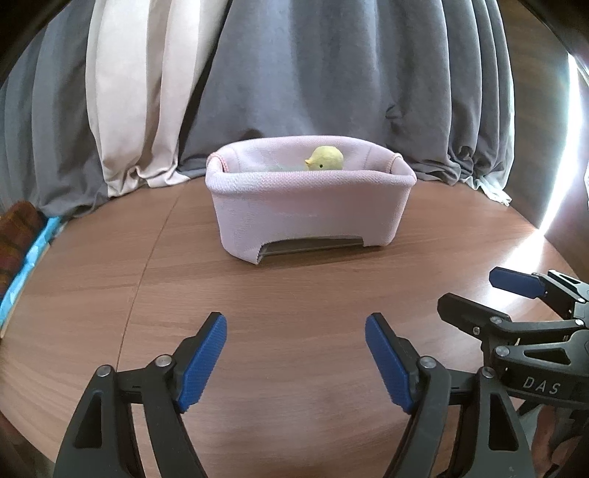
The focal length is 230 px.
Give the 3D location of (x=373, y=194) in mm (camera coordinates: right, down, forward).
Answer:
(82, -62, 219)

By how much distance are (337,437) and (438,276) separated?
8.84 inches

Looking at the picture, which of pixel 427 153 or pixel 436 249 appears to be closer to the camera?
pixel 436 249

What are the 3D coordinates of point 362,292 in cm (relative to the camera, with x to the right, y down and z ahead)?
(7.2, 4.1, 23.3)

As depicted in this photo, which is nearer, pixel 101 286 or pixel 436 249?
pixel 101 286

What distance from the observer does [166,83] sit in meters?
0.30

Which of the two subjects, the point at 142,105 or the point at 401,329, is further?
the point at 142,105

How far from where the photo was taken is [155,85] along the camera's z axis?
302 mm

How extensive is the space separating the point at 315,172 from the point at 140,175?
483mm

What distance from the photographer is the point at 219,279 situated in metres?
0.24

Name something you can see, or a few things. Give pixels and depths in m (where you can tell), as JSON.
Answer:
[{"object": "yellow duck toy", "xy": [326, 159], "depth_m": 0.264}, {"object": "pink fabric container", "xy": [309, 217], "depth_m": 0.229}, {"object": "light blue strip", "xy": [29, 258]}, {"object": "round wooden table", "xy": [295, 305], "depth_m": 0.221}]

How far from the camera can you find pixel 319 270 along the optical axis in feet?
0.84

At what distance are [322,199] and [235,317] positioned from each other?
0.464 ft

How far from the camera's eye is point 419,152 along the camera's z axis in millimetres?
481

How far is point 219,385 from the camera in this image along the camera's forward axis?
0.512ft

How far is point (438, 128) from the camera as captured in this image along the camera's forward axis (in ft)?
1.31

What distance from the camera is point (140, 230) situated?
323mm

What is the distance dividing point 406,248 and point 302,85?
43.3 cm
